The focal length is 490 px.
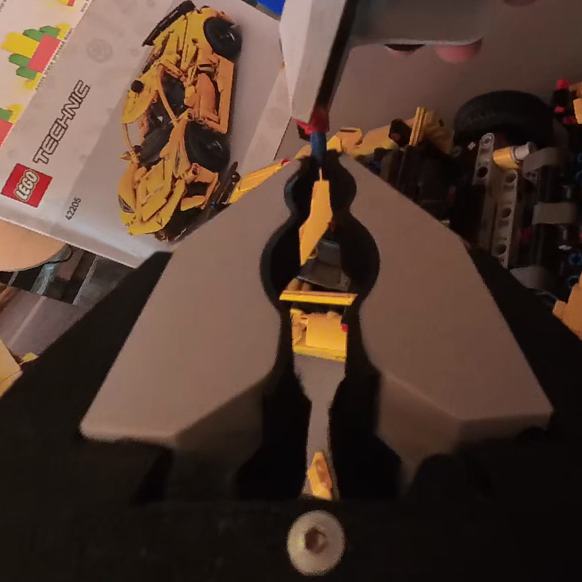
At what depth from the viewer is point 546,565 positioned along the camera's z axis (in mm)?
52

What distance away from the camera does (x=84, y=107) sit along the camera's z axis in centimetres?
37.6

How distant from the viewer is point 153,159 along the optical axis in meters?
0.395

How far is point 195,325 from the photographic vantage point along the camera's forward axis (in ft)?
0.272

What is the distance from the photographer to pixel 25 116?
360 mm

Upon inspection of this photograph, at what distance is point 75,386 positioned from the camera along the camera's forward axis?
0.076 m

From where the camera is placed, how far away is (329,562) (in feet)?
0.188

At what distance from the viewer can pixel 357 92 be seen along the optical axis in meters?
0.361

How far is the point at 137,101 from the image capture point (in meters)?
0.392
